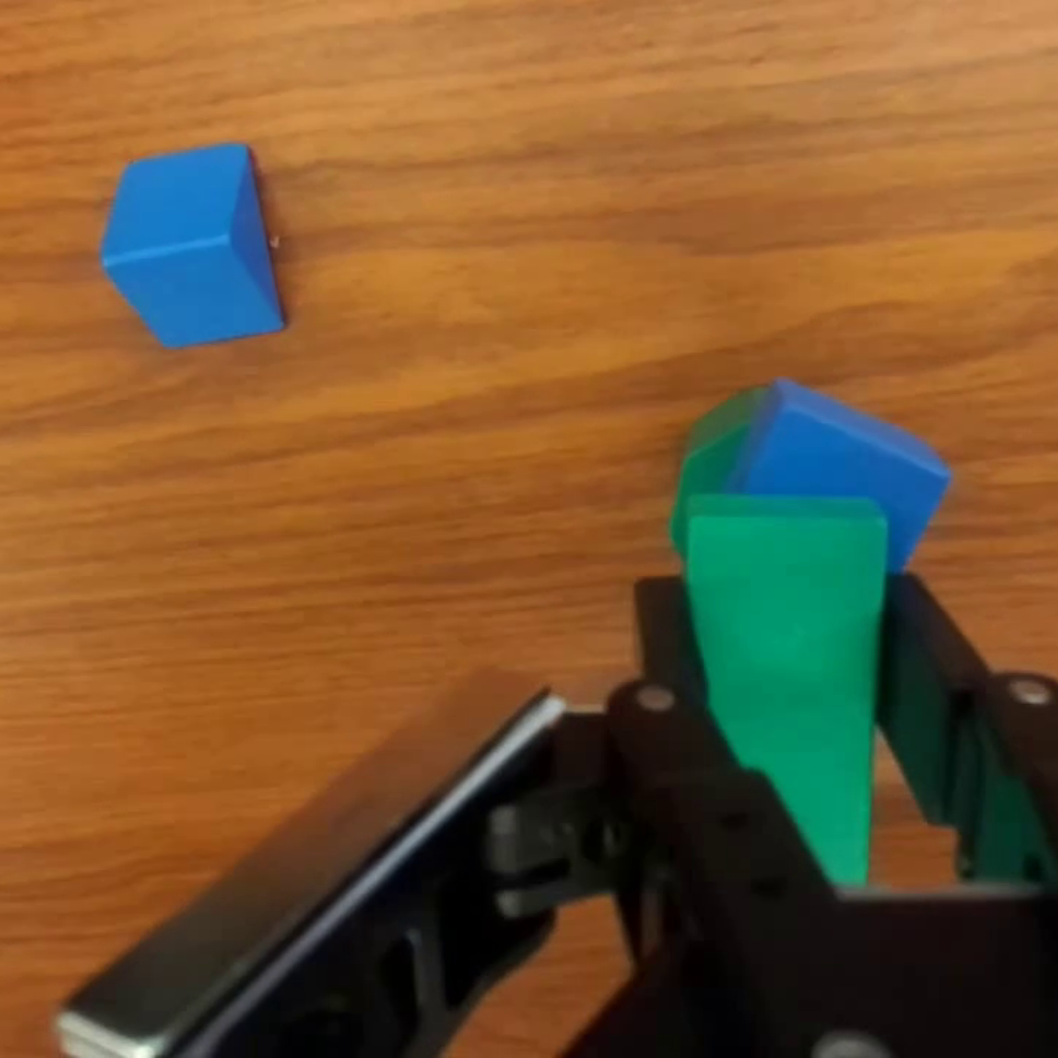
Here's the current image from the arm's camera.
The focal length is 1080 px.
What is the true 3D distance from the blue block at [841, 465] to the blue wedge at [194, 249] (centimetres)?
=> ~14.0 centimetres.
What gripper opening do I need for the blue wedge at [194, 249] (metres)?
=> ~0.034 metres.
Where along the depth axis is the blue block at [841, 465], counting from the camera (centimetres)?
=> ~17.5 centimetres.
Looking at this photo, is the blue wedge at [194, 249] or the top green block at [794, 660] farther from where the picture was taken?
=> The blue wedge.
